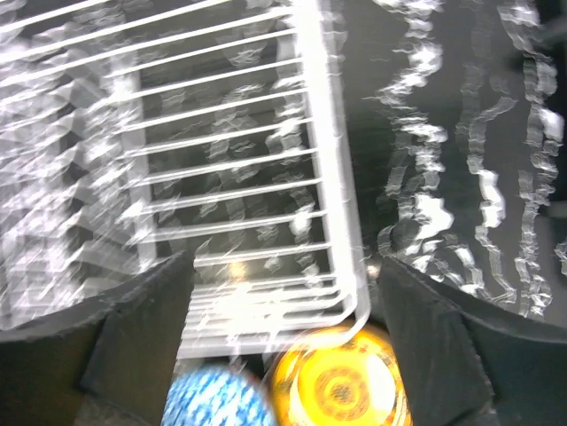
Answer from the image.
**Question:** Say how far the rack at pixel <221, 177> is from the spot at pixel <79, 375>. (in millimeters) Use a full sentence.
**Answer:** Taking depth into account, the rack at pixel <221, 177> and the spot at pixel <79, 375> are 314 millimeters apart.

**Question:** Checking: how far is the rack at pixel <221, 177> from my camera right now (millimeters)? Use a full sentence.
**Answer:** The range from the camera to the rack at pixel <221, 177> is 373 millimeters.

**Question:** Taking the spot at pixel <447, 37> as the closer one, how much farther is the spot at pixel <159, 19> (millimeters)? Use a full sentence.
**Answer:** Subtracting the depth of the spot at pixel <447, 37> from that of the spot at pixel <159, 19> gives 60 millimeters.

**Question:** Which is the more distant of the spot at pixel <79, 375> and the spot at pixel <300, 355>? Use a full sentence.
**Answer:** Of the two, the spot at pixel <79, 375> and the spot at pixel <300, 355>, the farther is the spot at pixel <300, 355>.

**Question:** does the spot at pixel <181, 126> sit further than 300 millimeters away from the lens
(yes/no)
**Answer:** yes

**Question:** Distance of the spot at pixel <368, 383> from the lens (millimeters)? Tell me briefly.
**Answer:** The depth of the spot at pixel <368, 383> is 338 millimeters.

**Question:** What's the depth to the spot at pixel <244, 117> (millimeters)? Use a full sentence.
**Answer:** From where the picture was taken, the spot at pixel <244, 117> is about 368 millimeters away.

